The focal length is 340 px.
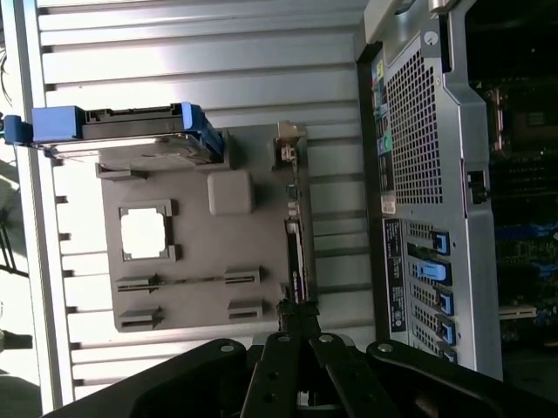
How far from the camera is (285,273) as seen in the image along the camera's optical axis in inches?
14.34

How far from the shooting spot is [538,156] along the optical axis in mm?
351

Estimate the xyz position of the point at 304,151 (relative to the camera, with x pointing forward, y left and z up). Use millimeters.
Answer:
(360, -28, 65)

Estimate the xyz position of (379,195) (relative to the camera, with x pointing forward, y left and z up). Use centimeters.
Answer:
(35.3, -10.5, 1.8)

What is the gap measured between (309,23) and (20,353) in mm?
1453

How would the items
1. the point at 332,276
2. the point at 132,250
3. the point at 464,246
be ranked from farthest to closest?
1. the point at 332,276
2. the point at 132,250
3. the point at 464,246

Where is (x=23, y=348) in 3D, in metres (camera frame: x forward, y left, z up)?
(1.207, 0.907, -0.483)

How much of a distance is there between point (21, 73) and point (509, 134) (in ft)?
1.687

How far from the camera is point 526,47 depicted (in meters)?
0.347

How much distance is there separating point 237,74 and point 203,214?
15.4 centimetres

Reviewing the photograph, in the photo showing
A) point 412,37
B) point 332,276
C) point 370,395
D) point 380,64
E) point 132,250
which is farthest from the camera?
point 332,276

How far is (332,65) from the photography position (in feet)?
1.196

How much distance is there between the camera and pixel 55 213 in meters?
0.366

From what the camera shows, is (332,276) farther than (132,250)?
Yes

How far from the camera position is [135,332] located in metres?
0.347

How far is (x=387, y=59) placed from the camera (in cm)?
30.4

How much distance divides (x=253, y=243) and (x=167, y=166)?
0.379 feet

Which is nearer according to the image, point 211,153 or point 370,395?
point 370,395

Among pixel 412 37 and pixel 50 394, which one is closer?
pixel 412 37

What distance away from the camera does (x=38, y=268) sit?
36.6cm

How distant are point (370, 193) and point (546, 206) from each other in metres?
0.185

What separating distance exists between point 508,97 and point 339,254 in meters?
0.237

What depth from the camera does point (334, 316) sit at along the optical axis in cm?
37.3
